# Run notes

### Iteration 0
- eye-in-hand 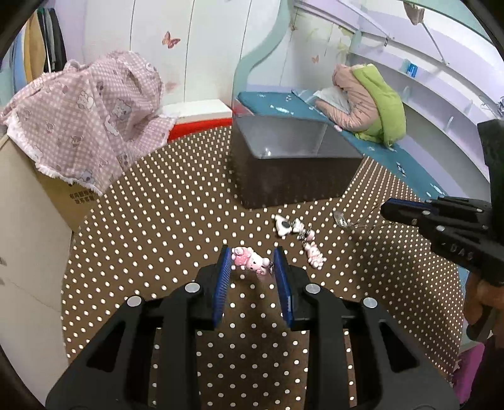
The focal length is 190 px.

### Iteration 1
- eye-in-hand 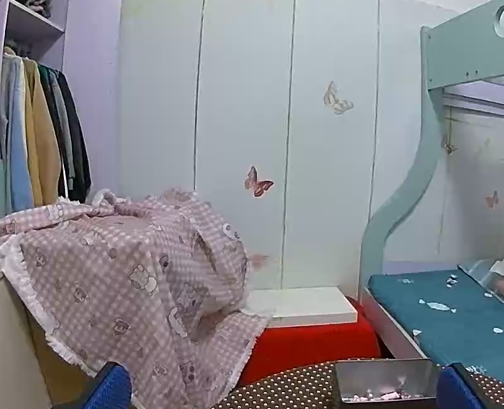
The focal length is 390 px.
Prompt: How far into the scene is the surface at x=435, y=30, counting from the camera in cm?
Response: 147 centimetres

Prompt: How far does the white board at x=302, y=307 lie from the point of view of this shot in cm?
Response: 154 centimetres

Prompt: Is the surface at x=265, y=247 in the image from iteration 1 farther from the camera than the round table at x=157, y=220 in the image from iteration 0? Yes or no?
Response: yes

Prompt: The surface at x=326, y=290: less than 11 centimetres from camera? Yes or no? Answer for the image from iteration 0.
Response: yes

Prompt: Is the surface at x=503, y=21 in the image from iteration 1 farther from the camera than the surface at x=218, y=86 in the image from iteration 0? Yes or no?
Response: no

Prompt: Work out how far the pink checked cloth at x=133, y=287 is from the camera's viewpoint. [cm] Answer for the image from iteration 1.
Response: 92 centimetres

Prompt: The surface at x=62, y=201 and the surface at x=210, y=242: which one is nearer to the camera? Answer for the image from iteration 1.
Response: the surface at x=62, y=201

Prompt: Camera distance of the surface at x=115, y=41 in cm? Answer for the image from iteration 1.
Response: 148 centimetres

